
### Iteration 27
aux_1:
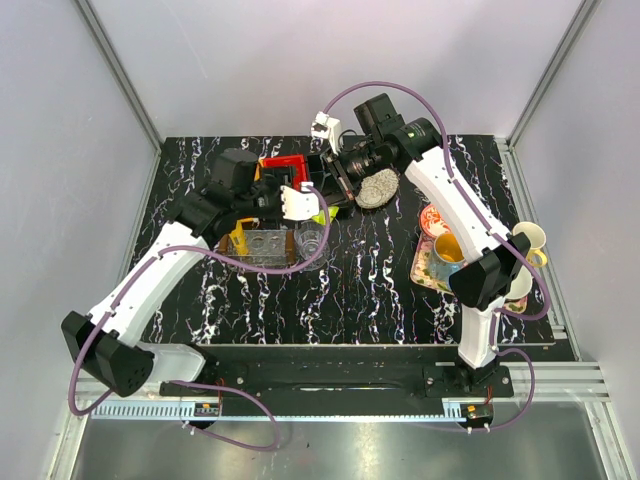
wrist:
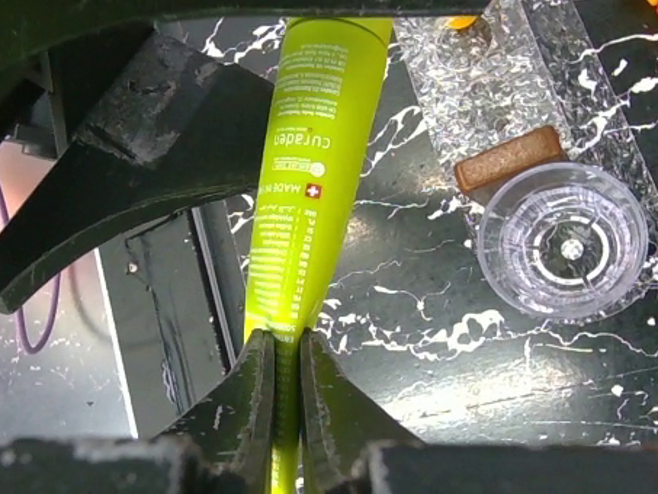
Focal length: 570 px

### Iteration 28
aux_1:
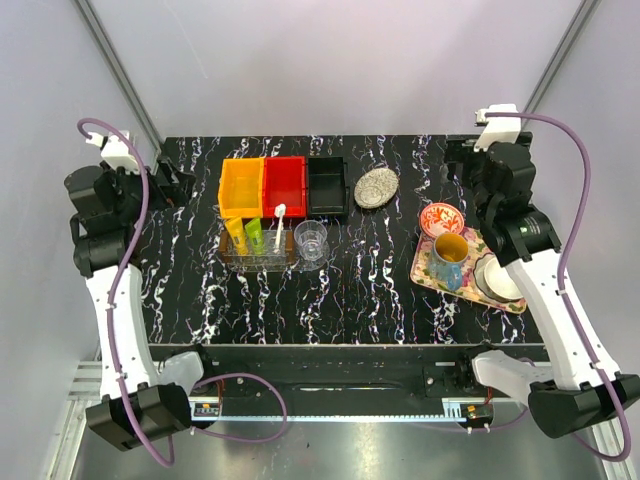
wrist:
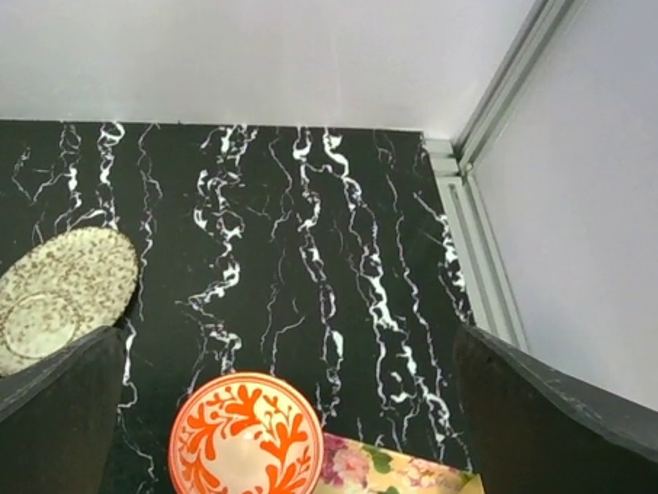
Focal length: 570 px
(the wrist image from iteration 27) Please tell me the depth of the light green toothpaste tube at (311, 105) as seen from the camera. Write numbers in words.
Fourteen centimetres.
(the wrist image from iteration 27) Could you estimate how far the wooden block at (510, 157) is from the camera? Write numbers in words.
Thirty-three centimetres.
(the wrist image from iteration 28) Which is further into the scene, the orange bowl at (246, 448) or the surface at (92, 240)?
The surface at (92, 240).
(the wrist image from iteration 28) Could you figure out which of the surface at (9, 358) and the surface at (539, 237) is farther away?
The surface at (539, 237).
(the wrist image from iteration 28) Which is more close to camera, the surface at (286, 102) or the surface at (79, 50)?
The surface at (79, 50).
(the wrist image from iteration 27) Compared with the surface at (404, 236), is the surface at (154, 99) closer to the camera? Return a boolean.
True
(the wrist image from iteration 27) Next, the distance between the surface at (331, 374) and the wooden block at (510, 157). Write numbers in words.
Twenty-six centimetres.
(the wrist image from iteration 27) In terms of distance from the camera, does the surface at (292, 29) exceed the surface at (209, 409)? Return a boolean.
True
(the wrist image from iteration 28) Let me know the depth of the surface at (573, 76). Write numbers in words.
Fifty-seven centimetres.
